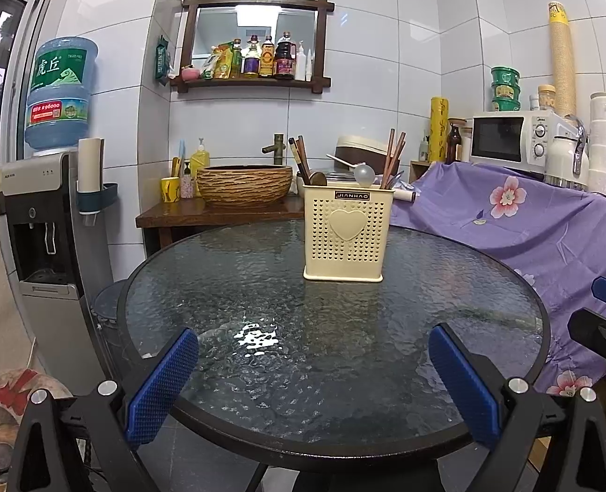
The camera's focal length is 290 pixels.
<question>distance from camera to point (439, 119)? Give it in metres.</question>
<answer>1.263 m</answer>
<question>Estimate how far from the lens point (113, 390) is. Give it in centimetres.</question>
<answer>6.5 cm</answer>
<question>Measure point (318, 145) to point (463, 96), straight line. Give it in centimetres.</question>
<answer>85.3 cm</answer>
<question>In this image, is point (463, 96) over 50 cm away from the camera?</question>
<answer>yes</answer>
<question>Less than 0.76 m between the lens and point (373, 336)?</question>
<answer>yes</answer>
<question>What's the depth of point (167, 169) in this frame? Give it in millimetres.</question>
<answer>1267 mm</answer>
